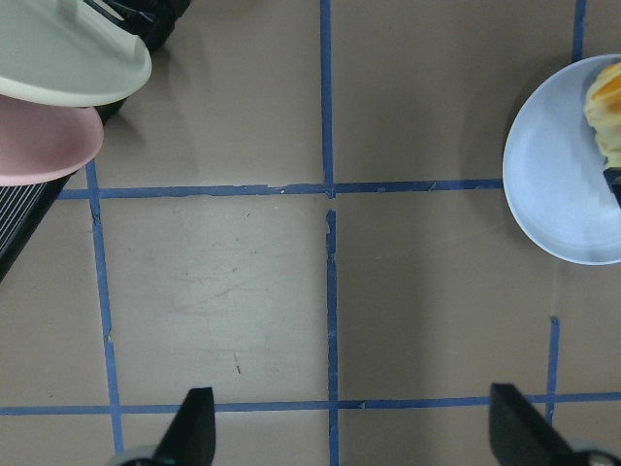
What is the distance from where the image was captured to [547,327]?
0.486 meters

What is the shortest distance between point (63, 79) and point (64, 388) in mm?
351

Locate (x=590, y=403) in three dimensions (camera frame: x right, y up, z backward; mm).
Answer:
(311, -189, -502)

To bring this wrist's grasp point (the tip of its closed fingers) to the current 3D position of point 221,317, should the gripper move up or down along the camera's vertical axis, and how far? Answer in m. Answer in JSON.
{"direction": "down", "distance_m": 0.032}

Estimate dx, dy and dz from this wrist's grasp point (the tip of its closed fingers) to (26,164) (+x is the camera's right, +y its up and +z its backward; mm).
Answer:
(-222, 109, -168)

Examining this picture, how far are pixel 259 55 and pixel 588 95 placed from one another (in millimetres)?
312

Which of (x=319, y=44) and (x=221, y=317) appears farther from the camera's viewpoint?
(x=221, y=317)

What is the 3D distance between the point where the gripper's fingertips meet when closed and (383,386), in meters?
0.361

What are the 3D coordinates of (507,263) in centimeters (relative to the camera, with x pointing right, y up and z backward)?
(20.5, -3.0, -47.4)

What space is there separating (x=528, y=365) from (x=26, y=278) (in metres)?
0.547

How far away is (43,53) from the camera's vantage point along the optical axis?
315 mm

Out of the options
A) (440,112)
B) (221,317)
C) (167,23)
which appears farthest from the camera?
(221,317)

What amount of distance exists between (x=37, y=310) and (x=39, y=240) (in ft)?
0.252

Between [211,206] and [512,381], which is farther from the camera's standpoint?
[512,381]

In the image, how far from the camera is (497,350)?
1.609 ft

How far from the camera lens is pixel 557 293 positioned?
48.0cm

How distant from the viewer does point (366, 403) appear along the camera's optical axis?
0.500m

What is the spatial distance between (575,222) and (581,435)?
0.811ft

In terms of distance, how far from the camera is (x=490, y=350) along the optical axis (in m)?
0.490

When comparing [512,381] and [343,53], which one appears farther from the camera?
[512,381]

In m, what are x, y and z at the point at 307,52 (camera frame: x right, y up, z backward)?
(-0.006, 0.177, -0.437)

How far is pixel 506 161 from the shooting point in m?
0.437

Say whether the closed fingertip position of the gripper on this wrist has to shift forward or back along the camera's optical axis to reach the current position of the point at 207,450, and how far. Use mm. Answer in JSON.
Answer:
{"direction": "back", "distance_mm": 23}

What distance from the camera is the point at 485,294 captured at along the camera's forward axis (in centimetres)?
48.0

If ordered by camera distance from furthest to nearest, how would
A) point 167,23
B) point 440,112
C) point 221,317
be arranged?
point 221,317
point 440,112
point 167,23

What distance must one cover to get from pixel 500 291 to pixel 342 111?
25.2 cm

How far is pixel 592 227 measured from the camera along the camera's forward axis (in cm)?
46.2
